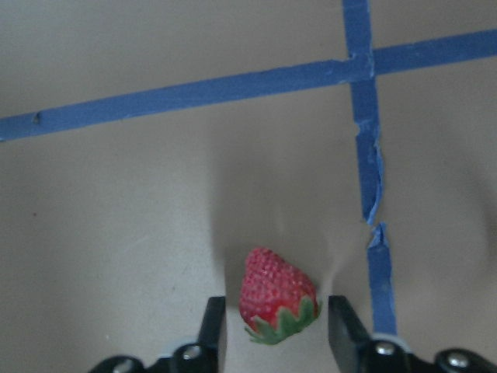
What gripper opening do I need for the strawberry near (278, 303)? The strawberry near (278, 303): about 3.0 centimeters.
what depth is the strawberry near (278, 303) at I'd estimate 13.3 centimeters.
